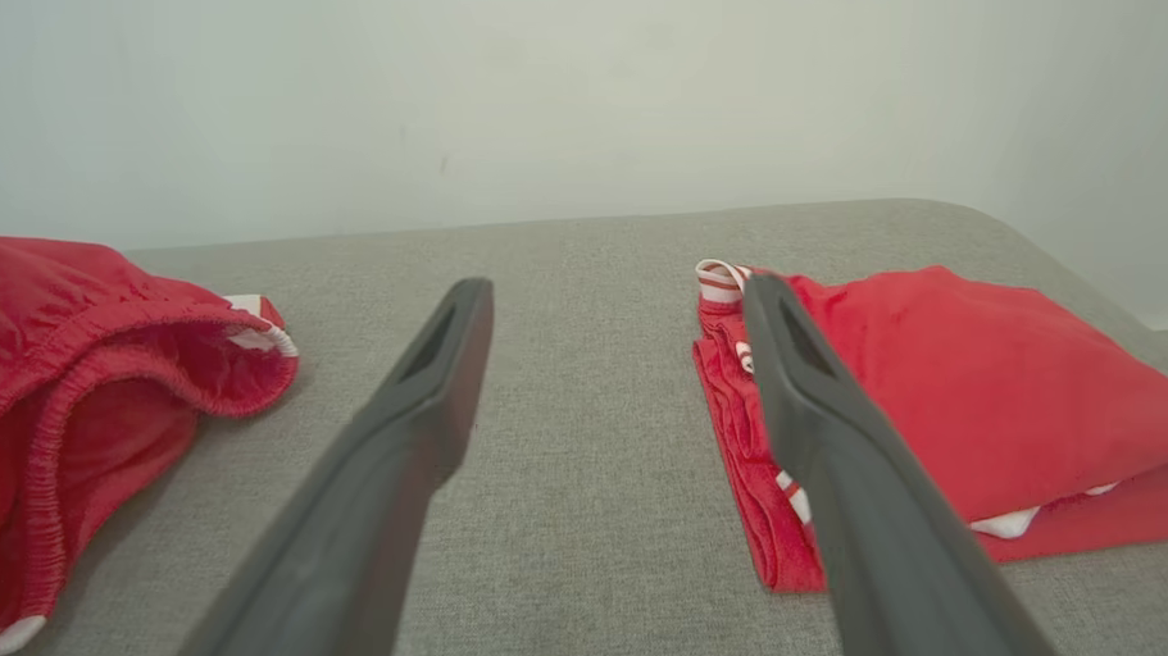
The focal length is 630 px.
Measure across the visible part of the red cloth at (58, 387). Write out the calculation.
Physical size ≈ 13.5 cm
Endpoints: (58, 242), (58, 592)
Size in pixels = 592 − 242 = 350 px
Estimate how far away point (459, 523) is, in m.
0.248
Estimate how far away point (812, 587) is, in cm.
21.9
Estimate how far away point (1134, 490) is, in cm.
23.8
